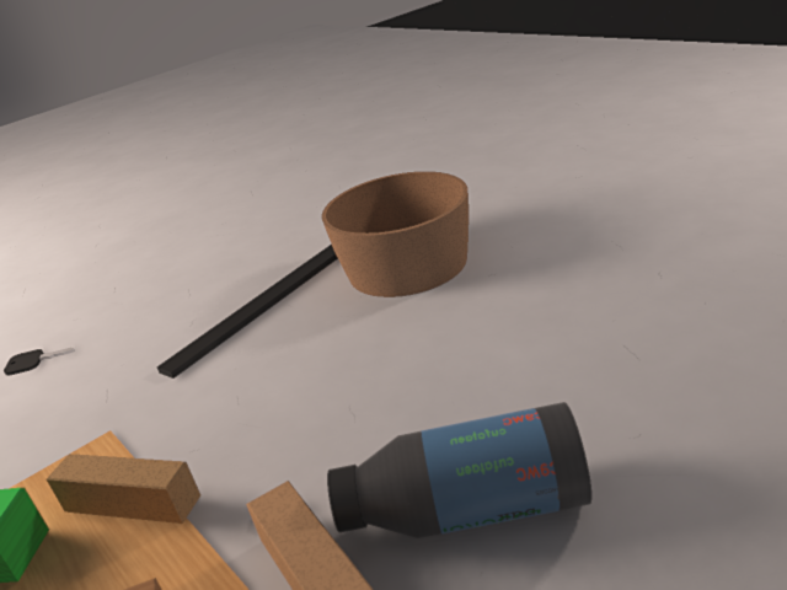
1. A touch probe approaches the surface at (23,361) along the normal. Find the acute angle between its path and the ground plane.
89 deg
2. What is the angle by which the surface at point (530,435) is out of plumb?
71 deg
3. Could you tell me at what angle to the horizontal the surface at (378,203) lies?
82 deg
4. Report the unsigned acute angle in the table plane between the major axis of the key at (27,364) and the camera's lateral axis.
9 deg
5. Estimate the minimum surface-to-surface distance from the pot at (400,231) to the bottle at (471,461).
192 millimeters
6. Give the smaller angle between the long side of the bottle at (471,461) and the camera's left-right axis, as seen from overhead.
4 deg
